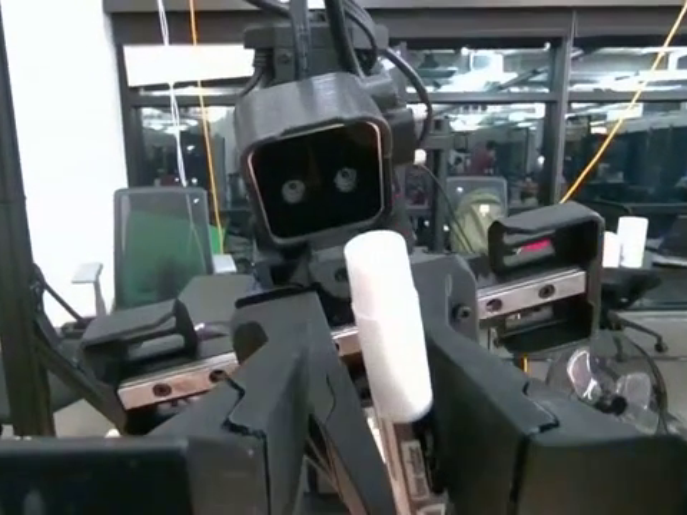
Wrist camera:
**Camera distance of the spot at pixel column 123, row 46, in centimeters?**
The camera is 327.6 centimeters from the spot at pixel column 123, row 46.

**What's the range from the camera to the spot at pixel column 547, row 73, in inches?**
Somewhere near 143.2 inches.

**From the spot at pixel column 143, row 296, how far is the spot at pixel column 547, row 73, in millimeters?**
Roughly 3338 millimeters.

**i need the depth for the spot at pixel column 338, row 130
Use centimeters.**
Looks like 14.2 centimeters.

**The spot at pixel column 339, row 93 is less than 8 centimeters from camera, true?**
Nope

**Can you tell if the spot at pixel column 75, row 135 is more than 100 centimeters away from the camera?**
Yep

